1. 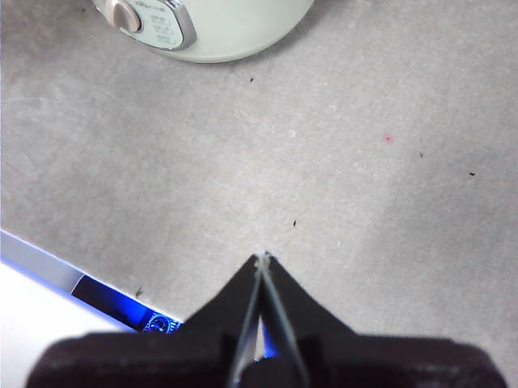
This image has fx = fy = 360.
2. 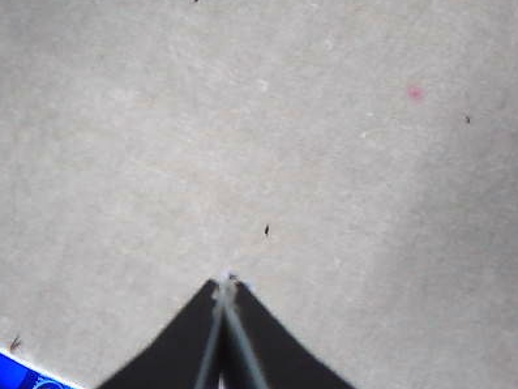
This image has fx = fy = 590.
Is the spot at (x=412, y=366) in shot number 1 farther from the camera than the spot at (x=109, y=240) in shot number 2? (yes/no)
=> no
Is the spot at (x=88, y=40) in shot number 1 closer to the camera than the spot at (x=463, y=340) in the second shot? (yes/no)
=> no
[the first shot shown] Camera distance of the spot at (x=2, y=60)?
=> approximately 41.0 centimetres
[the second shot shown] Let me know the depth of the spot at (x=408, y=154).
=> approximately 37.9 centimetres
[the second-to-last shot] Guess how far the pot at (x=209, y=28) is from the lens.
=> approximately 33.0 centimetres
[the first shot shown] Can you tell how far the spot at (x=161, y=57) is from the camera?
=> approximately 41.0 centimetres
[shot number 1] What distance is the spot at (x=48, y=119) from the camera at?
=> approximately 39.4 centimetres
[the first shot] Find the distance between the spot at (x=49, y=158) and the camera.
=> approximately 38.4 centimetres
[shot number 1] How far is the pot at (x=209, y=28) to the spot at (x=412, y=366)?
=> approximately 33.4 centimetres
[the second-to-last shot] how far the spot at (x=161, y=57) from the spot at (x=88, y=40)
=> approximately 8.7 centimetres
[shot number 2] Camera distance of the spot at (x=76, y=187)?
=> approximately 36.6 centimetres
